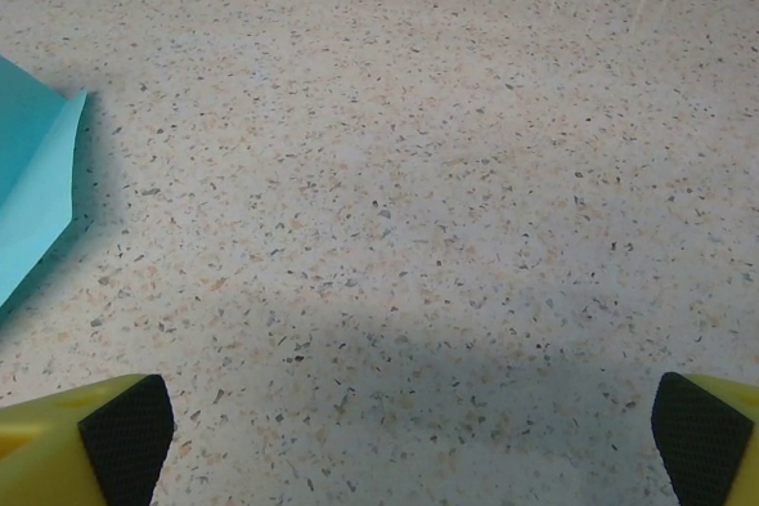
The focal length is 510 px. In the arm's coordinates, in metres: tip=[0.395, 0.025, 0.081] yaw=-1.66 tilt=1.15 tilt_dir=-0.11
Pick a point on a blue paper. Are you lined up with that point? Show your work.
Blue paper: at (35, 121)
Where the gripper would land if lowered vertically: (401, 486)
Gap right in the picture: about -0.167 m
Gap up in the picture: about 0.145 m
Picture right, in the arm's axes = (cos(yaw), sin(yaw)) = (cos(-1.66), sin(-1.66)) = (-0.089, -0.996)
Picture up, in the arm's axes = (-sin(yaw), cos(yaw)) = (0.996, -0.089)
Move = gap right * picture right + gap up * picture up = -0.167 * (-0.089, -0.996) + 0.145 * (0.996, -0.089) = (0.159, 0.153) m
New position = tip + move = (0.395, 0.025) + (0.159, 0.153) = (0.554, 0.178) m
Distance to move = sqrt(0.159^2 + 0.153^2) = 0.221 m
Lined up (within 0.02 m)? 0.221 >= 0.02, so no
